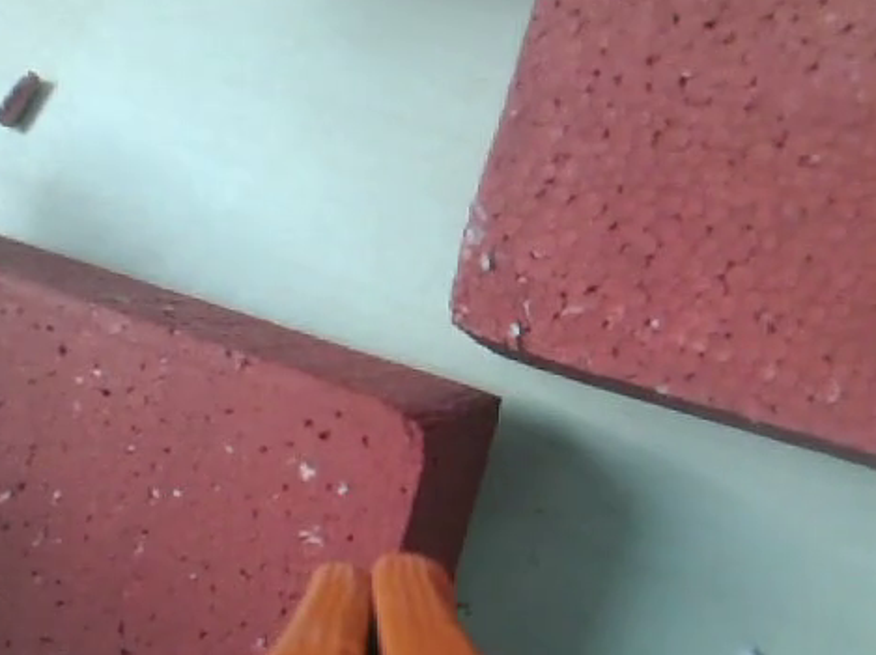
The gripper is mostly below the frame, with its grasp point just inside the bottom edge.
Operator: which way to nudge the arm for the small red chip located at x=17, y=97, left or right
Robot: left
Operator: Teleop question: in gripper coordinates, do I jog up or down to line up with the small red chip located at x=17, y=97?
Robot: up
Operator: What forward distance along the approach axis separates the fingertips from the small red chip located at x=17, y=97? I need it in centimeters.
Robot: 17.5
